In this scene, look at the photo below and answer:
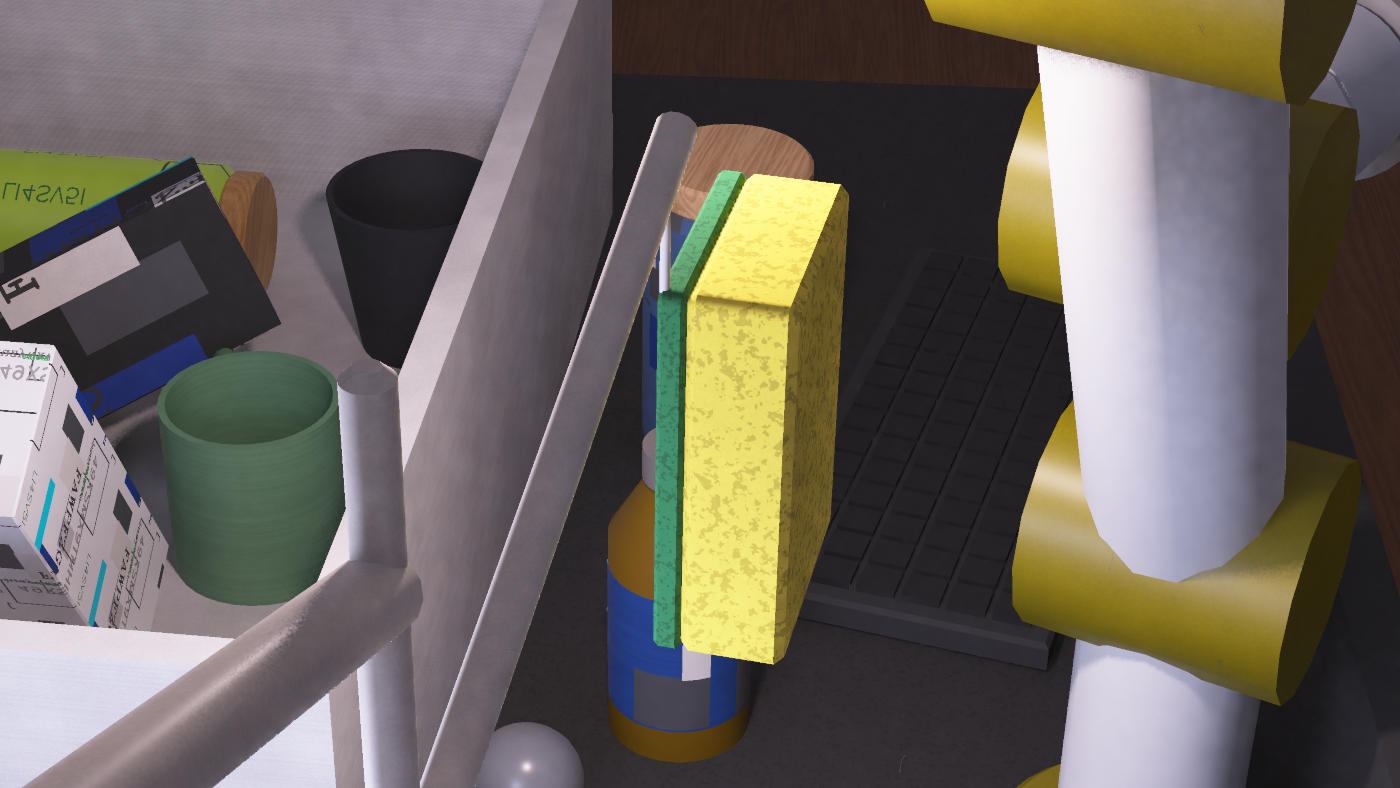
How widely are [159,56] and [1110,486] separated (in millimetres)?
706

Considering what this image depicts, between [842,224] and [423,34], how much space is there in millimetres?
759

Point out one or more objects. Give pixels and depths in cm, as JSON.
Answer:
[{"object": "sponge", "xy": [747, 413], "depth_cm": 52.7}, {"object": "box", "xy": [135, 288], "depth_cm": 109.0}]

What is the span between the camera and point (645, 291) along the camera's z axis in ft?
3.65

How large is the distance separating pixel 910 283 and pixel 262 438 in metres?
0.34

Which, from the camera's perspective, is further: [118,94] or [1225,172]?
[118,94]

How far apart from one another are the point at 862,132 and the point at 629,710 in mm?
541

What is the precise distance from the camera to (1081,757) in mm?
850

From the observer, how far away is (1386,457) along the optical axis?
2.35 metres

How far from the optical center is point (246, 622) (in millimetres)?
1038

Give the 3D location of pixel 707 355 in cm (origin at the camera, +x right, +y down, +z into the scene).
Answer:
(0.2, -0.8, 52.2)

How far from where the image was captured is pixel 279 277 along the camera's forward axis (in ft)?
4.18

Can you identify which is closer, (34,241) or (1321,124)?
(1321,124)

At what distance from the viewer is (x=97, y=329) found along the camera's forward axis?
1.09 metres

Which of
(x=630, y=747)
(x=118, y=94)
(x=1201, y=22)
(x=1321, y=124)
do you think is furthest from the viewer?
(x=118, y=94)

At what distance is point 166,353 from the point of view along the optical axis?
1101mm

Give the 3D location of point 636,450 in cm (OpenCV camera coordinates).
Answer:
(-2.9, 2.6, 115.4)

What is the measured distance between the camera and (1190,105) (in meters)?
0.61
